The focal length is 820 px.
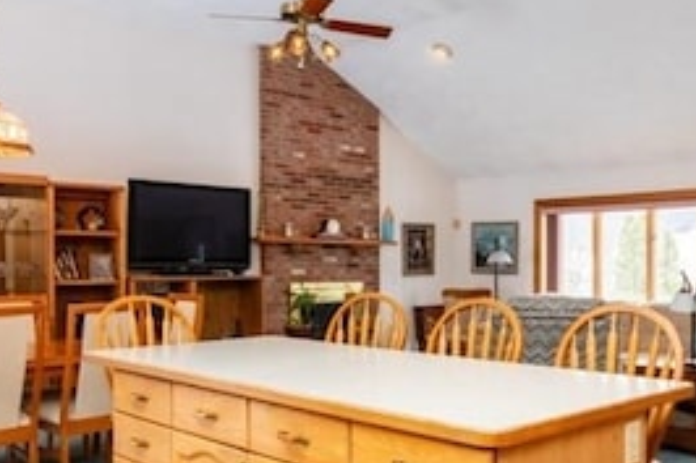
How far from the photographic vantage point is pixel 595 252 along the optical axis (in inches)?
339

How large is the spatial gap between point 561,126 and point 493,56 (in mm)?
1109

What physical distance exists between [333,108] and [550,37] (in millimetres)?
2517

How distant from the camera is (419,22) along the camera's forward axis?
23.2ft

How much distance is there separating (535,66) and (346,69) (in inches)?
80.3

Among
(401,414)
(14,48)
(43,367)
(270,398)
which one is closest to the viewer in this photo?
(401,414)

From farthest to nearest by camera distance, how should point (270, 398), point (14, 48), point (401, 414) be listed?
point (14, 48)
point (270, 398)
point (401, 414)

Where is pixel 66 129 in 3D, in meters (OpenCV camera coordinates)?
(-2.18, -0.79, 6.60)

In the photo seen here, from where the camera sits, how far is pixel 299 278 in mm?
7986

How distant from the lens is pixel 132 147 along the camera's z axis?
6.96 metres

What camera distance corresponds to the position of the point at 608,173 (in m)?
8.10

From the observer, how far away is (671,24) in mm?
5884

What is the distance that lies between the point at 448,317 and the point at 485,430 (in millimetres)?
1685

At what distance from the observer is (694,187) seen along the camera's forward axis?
24.2ft

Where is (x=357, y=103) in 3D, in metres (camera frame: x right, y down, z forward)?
(0.12, -1.32, 8.53)

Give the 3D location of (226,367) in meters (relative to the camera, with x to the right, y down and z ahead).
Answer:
(-0.37, 0.42, 2.55)

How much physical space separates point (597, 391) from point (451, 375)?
0.47m

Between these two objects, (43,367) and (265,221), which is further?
(265,221)

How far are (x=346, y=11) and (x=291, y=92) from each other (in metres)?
1.42

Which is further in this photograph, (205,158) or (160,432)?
(205,158)

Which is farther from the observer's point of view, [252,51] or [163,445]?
[252,51]

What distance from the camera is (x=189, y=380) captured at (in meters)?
2.47

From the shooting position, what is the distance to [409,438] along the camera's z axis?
1800 mm
